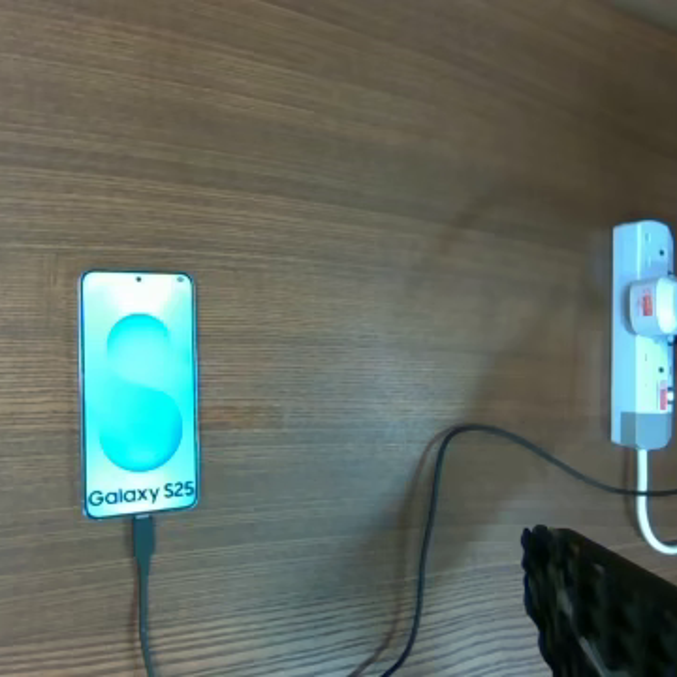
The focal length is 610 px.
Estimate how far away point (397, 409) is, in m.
0.454
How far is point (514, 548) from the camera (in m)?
0.498
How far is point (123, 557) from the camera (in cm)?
36.6
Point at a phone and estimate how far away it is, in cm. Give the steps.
Location: (138, 388)
Edge pixels: (136, 274), (141, 513)
Apparent size = √((141 - 136)² + (513 - 274)²) = 239 px
True size ≈ 14.3 cm
Depth = focal length · true size / apparent size = 610 · 14.3 / 239 = 36.5 cm
